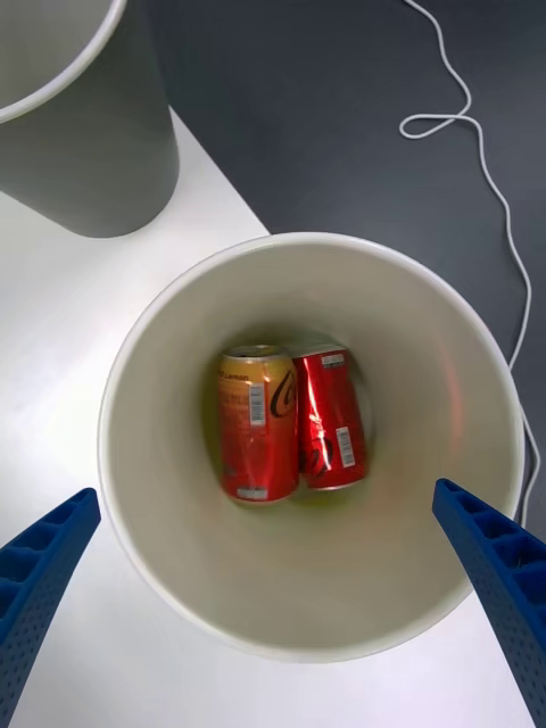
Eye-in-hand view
Looking at the can, how wide is it?
A. 16 millimetres B. 31 millimetres C. 60 millimetres D. 115 millimetres
C
Give an estimate of the distance between the green bin at pixel column 148, row 547 and the gray bin at pixel column 97, row 171.
A. 259 millimetres B. 145 millimetres C. 464 millimetres
A
Is the can or is the green bin at pixel column 148, row 547 the farther one from the camera?
A. the can B. the green bin
A
What would a ruler say the can is, lengthwise?
A. 459 millimetres B. 120 millimetres C. 188 millimetres D. 294 millimetres
B
What's the distance from my viewpoint to the gray bin at pixel column 97, row 171?
A. 320 millimetres B. 148 millimetres
A
